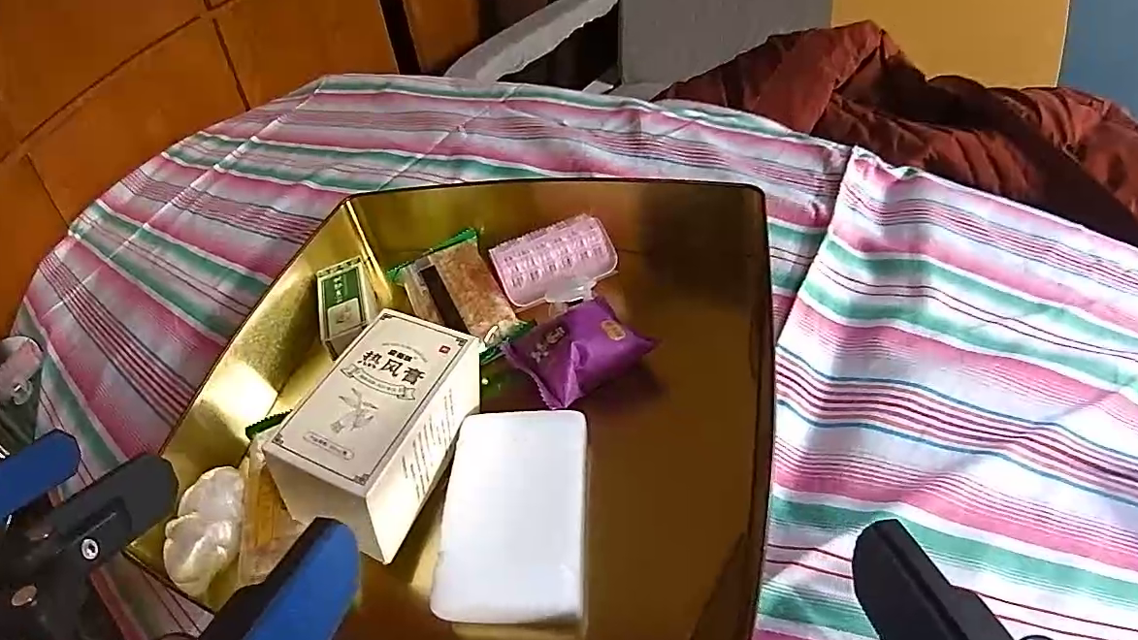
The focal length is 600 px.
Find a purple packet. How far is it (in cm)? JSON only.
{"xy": [577, 349], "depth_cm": 28.1}
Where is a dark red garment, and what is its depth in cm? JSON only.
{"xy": [1068, 152], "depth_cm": 42.0}
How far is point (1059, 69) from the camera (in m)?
0.64
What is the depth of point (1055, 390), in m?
0.26
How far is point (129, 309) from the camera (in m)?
0.43
